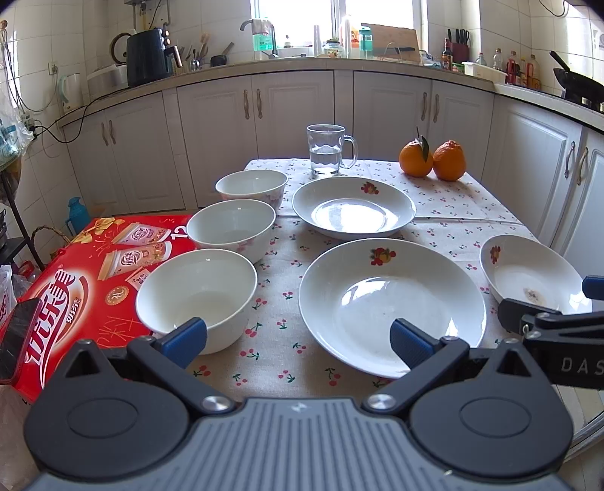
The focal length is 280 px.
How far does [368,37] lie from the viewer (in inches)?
41.77

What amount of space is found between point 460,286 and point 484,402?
239 millimetres

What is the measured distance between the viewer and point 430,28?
1164 millimetres

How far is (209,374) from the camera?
0.21m

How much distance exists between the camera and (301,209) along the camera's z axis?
0.40 m

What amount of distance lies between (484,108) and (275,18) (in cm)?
131.3

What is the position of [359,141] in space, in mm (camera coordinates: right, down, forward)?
(282, -527, 1225)

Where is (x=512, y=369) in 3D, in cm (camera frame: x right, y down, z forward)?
(6.7, 3.6, 6.5)

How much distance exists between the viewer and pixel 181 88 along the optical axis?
106.9 centimetres

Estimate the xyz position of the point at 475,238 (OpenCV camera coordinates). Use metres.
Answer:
(0.269, -0.024, 0.371)

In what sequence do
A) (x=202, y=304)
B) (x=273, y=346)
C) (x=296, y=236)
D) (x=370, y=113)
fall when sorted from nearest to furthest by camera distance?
(x=273, y=346)
(x=202, y=304)
(x=296, y=236)
(x=370, y=113)

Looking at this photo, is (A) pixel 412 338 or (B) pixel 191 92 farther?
(B) pixel 191 92

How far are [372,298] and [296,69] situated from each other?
1.13 metres

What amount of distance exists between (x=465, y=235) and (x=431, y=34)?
163.8cm

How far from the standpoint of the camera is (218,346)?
8.28 inches

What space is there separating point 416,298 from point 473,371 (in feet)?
0.69

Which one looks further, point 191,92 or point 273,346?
point 191,92

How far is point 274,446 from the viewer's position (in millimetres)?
43

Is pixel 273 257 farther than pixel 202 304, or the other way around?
pixel 273 257

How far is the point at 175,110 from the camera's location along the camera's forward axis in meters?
1.14

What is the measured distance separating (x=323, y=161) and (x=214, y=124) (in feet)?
2.92

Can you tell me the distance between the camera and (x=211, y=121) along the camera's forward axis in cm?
117.7

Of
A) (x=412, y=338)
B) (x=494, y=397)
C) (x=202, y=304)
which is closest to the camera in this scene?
(x=494, y=397)
